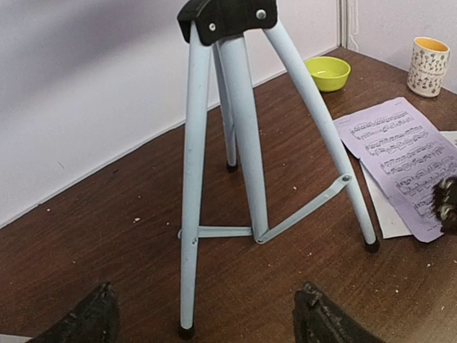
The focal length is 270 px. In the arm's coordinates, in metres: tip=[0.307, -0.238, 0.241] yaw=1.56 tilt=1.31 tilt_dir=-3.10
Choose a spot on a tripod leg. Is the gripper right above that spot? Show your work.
Tripod leg: pixel (276, 34)
Where the gripper would land: below the picture
Offset right in the picture: about 0.056 m
Offset up in the picture: about 0.130 m
Picture right, in the arm's axes = (cos(yaw), sin(yaw)) = (cos(1.56), sin(1.56)) = (0.011, 1.000)
Picture up, in the arm's axes = (-sin(yaw), cos(yaw)) = (-1.000, 0.011)
Move = offset right * picture right + offset up * picture up = 0.056 * (0.011, 1.000) + 0.130 * (-1.000, 0.011) = (-0.129, 0.057) m
New position = tip + move = (0.307, -0.238) + (-0.129, 0.057) = (0.178, -0.181) m
Length of the move = sqrt((-0.129)^2 + 0.057^2) = 0.141 m
Lined up (within 0.02 m)? 0.141 >= 0.02, so no
